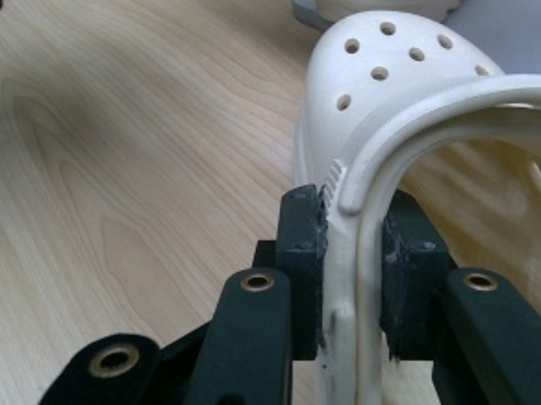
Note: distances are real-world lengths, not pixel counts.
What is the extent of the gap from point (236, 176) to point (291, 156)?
0.033 m

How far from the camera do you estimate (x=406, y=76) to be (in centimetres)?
13.2

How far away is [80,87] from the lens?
0.984ft

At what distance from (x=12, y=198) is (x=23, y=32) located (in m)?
0.178

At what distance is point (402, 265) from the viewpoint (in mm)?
75

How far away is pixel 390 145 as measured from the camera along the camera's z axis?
82 millimetres

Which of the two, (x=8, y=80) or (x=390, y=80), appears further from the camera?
(x=8, y=80)

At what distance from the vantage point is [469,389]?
0.207 ft

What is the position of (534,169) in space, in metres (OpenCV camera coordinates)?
(0.081, -0.010, 0.115)

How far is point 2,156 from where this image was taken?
28.1 centimetres

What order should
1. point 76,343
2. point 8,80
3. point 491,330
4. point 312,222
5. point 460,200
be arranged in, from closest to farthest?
point 491,330 < point 312,222 < point 460,200 < point 76,343 < point 8,80

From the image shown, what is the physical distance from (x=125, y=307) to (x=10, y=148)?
0.509 feet

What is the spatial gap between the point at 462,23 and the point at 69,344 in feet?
0.915

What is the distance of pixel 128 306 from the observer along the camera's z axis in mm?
203

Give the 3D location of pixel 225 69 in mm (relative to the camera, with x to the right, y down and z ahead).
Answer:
(-30, -90, 276)

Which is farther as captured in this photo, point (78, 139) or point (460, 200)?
point (78, 139)

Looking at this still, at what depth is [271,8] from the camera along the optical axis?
0.299 meters

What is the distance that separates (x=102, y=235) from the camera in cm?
22.8

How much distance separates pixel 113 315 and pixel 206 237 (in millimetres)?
57

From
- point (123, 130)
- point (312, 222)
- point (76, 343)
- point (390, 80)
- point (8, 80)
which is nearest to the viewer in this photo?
point (312, 222)

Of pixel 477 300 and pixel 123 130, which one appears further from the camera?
pixel 123 130

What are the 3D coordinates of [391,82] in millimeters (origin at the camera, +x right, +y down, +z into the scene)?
(40, -40, 130)

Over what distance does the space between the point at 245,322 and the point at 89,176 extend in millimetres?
220
